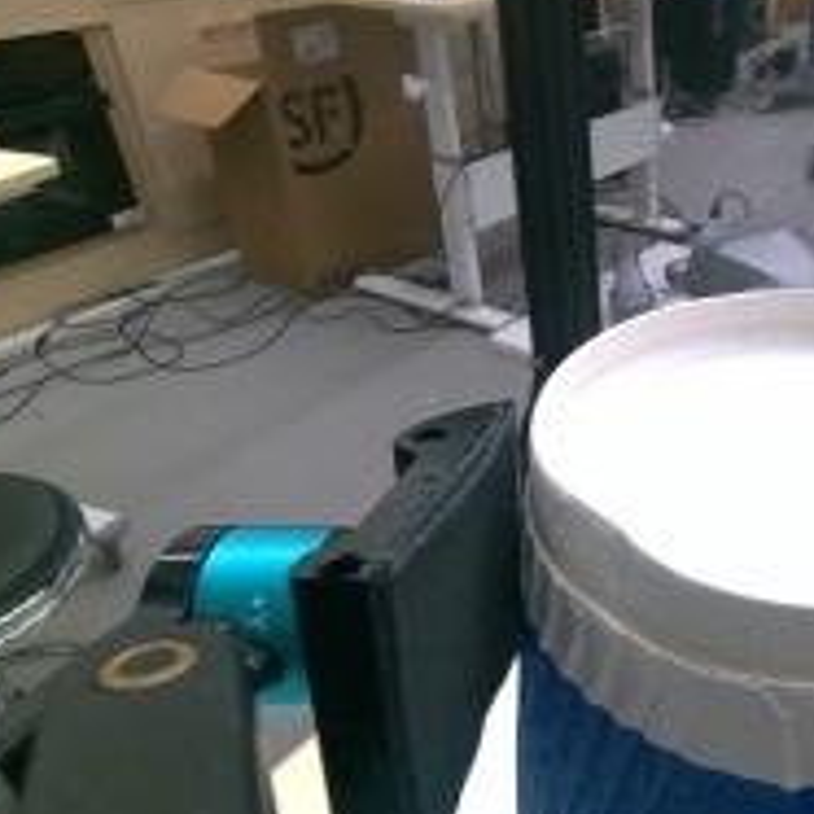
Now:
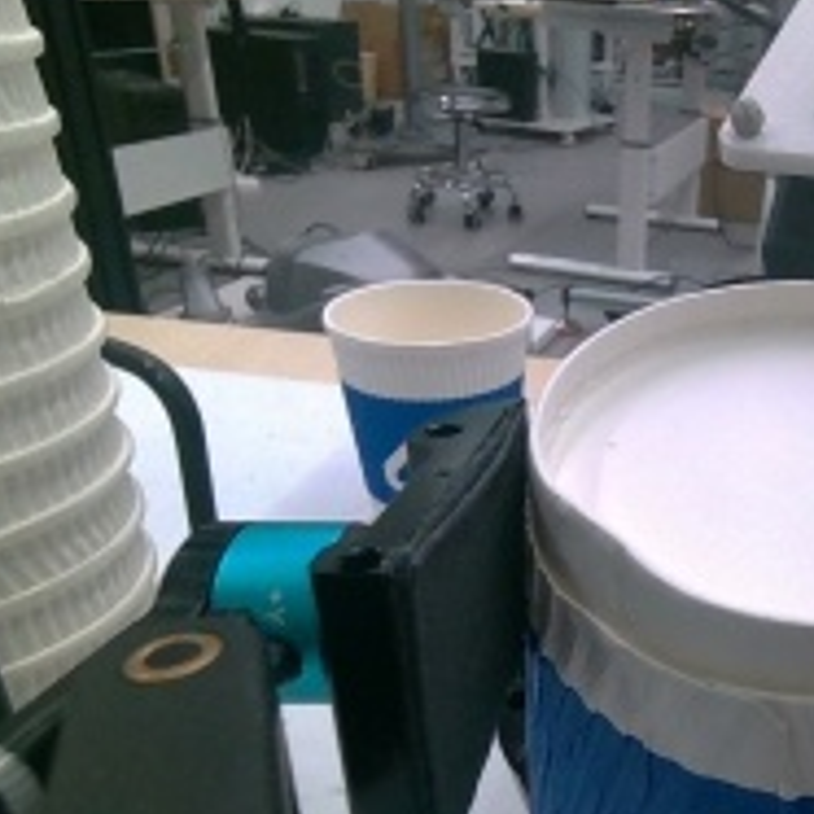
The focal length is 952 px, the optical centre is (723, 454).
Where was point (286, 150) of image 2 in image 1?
[696, 92]
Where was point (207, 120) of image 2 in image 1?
[644, 92]
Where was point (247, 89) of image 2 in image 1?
[669, 33]
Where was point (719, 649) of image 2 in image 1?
moved
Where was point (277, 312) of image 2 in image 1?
[694, 298]
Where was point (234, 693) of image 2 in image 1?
on the gripper
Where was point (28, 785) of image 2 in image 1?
on the gripper
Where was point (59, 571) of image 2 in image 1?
out of view
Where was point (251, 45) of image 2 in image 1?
out of view
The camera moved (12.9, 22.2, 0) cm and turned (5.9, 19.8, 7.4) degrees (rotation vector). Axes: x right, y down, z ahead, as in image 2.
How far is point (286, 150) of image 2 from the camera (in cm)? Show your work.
In image 1: (696, 92)
Lens distortion: small
Corrected for the turn = (696, 92) rotated by (-5.9, -19.8, -7.4) degrees = (313, 205)
Disparity in y = 205 - 150 = 55 px
Pixels from centre = 205 - 454 = -249 px
Depth = (focal length * move down - pixels from centre * move ahead) / disparity = (952 * 22.2 - (-249) * 0) / 55 = (21134.4 - 0) / 55 = 21134.4 / 55 = 384.3 cm
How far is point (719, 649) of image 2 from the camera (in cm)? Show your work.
In image 1: it moved, so can't triangulate
Depth by eye ≈ 7.6 cm
